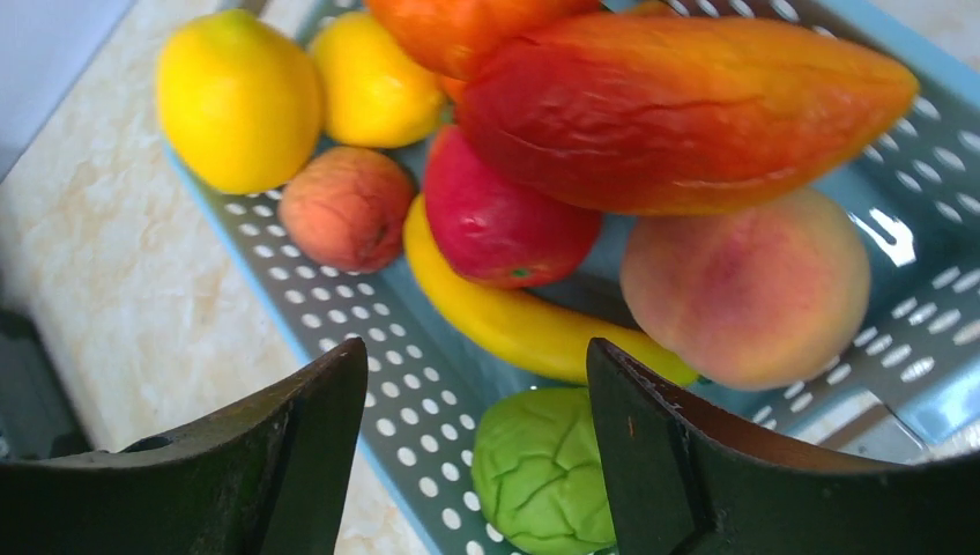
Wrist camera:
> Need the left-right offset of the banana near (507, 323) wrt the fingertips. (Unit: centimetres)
1.2cm right
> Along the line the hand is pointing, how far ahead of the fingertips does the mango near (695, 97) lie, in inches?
1.0in
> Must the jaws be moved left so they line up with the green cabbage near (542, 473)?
no
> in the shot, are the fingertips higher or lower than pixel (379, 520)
higher
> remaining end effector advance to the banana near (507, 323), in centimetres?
4.4cm
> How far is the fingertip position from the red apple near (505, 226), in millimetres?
51mm
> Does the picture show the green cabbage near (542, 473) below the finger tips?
yes
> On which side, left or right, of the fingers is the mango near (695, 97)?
right
